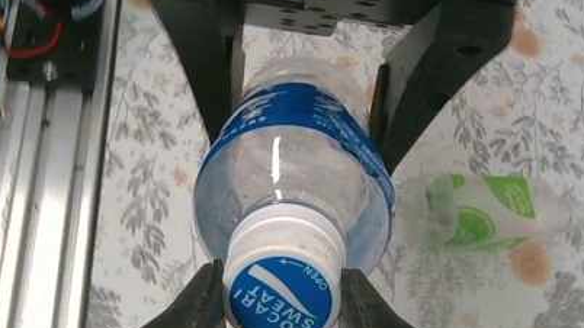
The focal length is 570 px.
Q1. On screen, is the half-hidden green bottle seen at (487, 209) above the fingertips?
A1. Yes.

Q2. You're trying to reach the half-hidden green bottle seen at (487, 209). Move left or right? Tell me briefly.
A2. Right, judging by the image.

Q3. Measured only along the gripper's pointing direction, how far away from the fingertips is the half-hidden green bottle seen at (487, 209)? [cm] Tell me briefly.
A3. About 22 cm along the axis.

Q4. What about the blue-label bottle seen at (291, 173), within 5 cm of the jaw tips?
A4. yes

